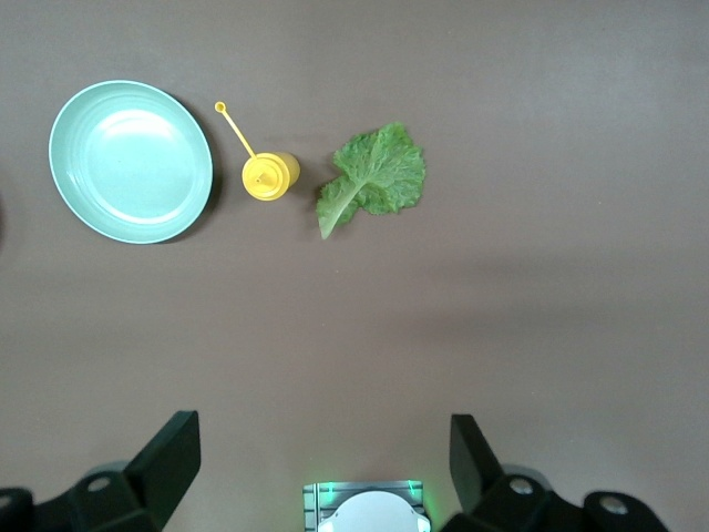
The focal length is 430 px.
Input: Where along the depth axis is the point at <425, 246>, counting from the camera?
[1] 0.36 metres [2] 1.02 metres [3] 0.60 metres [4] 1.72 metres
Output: 3
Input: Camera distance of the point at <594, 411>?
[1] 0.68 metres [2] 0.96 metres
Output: 1
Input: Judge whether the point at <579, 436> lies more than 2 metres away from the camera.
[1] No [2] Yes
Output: 1
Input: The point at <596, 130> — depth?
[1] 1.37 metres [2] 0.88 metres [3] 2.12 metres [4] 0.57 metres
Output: 4
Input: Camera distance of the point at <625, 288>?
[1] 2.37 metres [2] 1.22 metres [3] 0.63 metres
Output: 3
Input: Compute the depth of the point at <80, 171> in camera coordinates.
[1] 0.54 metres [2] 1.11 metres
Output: 1
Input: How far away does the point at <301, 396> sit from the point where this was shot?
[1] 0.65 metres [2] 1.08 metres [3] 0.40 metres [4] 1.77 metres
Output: 1
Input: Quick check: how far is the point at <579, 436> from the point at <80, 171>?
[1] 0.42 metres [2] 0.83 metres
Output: 2
